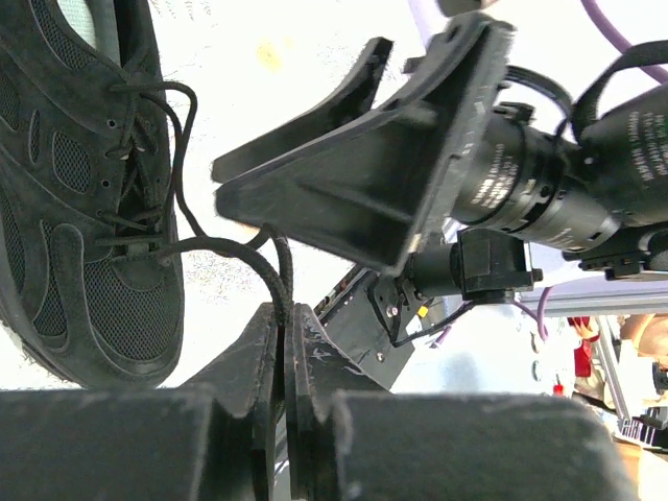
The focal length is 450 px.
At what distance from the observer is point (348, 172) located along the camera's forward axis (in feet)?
0.600

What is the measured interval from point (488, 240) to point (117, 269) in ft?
1.250

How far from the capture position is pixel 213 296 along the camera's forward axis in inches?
13.91

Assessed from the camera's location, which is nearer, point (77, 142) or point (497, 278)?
point (77, 142)

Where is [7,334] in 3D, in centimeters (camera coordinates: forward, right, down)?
(24.1, -18.8, 4.8)

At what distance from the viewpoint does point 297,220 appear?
18.6 cm

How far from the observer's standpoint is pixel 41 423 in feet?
0.099

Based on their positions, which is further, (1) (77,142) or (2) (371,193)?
(1) (77,142)

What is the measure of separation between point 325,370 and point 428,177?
113mm

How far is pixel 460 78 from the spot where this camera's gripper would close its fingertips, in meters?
0.107

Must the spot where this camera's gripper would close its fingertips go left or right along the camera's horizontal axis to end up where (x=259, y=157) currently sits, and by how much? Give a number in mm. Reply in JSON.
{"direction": "left", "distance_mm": 25}

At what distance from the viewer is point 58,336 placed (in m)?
0.223

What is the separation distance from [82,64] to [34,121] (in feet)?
0.118

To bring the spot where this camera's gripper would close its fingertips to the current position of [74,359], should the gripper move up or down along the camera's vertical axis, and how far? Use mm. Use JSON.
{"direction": "down", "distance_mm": 38}

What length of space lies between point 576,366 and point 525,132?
992mm

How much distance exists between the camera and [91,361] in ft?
0.743

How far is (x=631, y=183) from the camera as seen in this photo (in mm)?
202

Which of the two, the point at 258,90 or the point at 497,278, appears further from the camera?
the point at 497,278

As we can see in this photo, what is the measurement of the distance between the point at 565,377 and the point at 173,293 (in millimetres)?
954

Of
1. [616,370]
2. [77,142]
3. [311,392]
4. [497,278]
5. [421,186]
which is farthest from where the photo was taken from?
[616,370]

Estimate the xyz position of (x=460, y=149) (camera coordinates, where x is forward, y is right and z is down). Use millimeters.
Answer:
(177, 48, -39)

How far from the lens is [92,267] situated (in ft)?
0.729

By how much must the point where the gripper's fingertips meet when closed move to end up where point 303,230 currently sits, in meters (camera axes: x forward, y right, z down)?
(0.039, 0.002, -0.029)

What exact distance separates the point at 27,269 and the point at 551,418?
0.834 feet

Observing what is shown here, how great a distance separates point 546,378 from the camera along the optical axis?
2.969 ft

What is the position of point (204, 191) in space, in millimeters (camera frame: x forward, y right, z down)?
(362, -107, -49)

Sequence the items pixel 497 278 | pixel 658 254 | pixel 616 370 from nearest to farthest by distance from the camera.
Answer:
pixel 658 254, pixel 497 278, pixel 616 370
